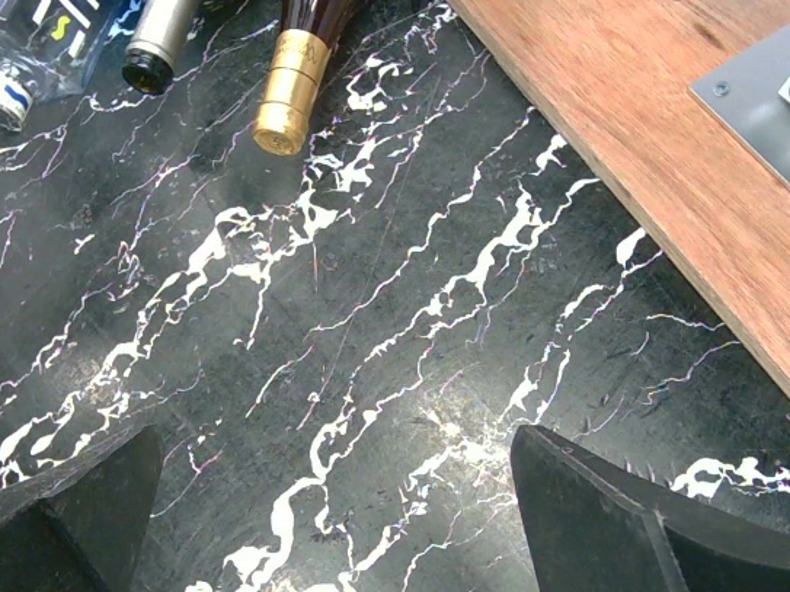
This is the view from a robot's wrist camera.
**Which way, left or right, is the wrong direction to pan the camera to centre the labelled bottle @ <159, 37>?
A: right
B: left**
A

**If the left and right halves of the photo were swapped, would the labelled bottle @ <159, 37> end up in the right half?
A: yes
B: no**
A

